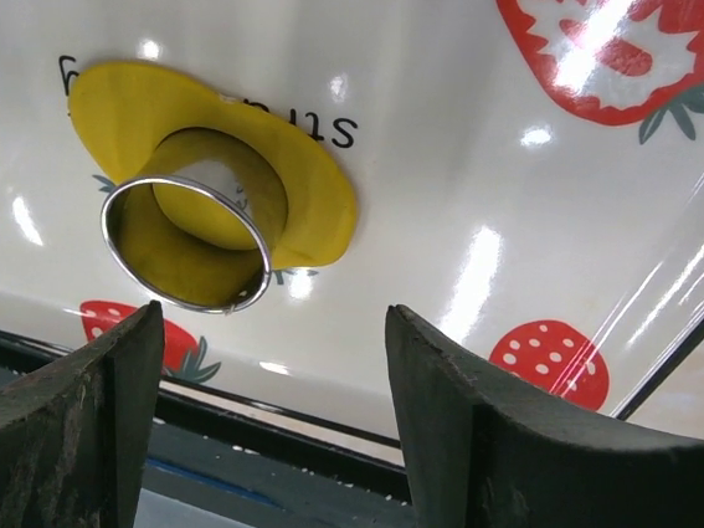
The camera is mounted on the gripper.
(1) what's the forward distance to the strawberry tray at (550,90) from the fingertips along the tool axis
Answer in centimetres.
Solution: The approach-axis offset between the TCP and the strawberry tray at (550,90) is 4.7 cm.
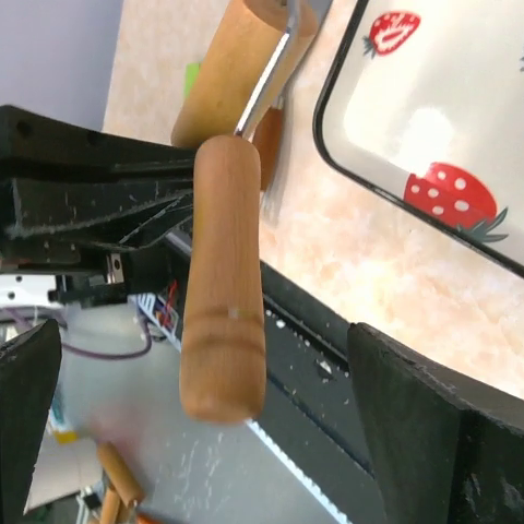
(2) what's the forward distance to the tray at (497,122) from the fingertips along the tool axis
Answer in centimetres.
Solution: The approach-axis offset between the TCP and the tray at (497,122) is 18.6 cm.
